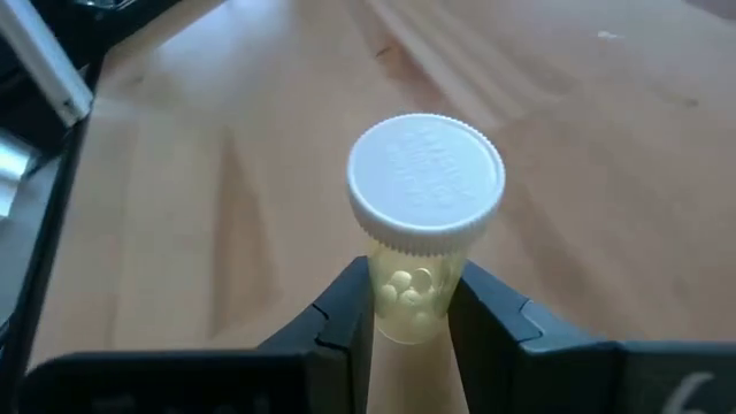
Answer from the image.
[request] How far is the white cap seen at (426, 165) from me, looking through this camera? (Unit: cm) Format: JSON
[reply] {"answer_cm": 6.1}
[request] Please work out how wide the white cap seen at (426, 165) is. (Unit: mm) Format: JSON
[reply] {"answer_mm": 25}
